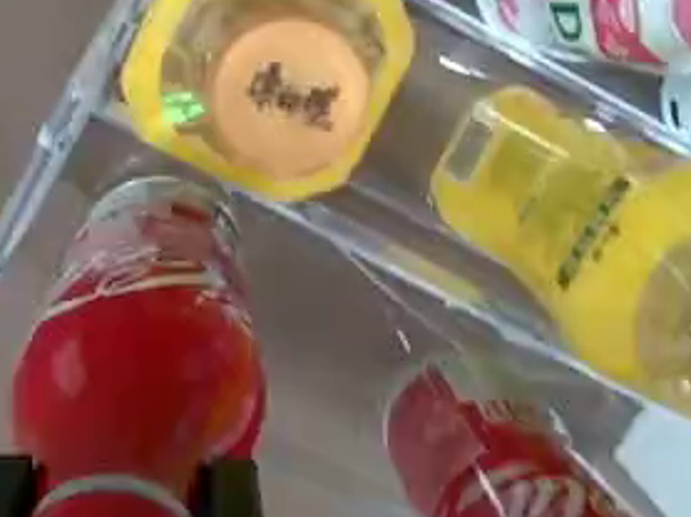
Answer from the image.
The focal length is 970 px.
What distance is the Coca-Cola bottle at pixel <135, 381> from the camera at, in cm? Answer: approx. 16.5 centimetres
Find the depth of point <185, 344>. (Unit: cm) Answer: approx. 17.7 centimetres
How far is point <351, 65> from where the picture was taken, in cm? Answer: approx. 17.5 centimetres
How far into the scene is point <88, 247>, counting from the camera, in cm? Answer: approx. 22.6 centimetres
